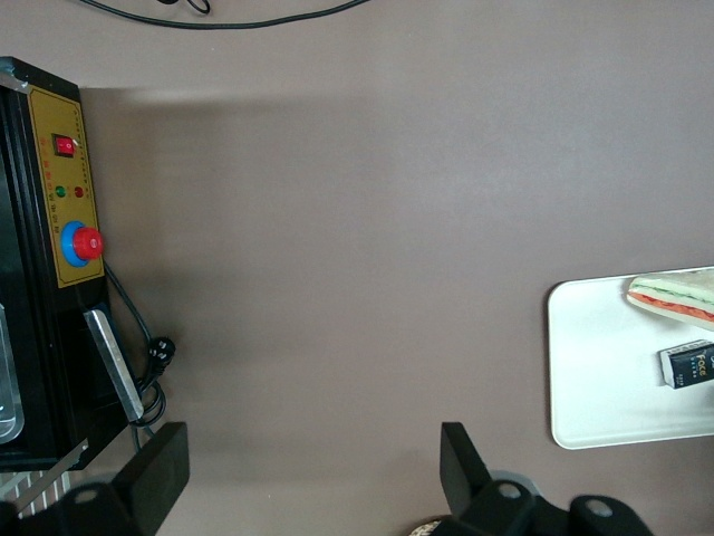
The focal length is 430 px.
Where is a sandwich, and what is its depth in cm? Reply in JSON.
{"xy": [674, 296], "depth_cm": 54.8}
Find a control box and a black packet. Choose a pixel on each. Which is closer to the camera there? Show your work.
Control box: at (67, 200), depth ≈ 49.2 cm
Black packet: at (687, 364), depth ≈ 60.4 cm
Comparison: 49.2 < 60.4
Answer: control box
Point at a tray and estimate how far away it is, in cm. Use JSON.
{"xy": [580, 379], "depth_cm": 62.9}
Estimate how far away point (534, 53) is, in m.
0.56
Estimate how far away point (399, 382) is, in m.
0.62
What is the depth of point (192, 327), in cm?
59.9
